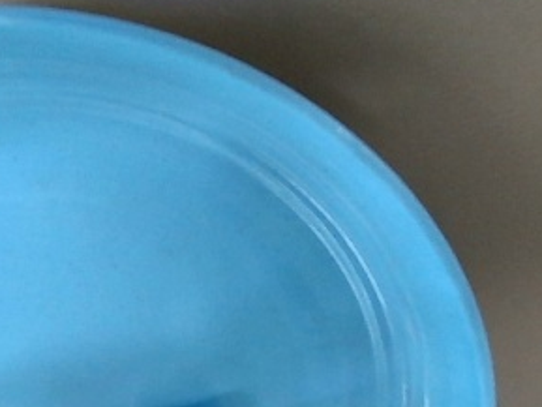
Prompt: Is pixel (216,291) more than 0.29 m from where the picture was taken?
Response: No

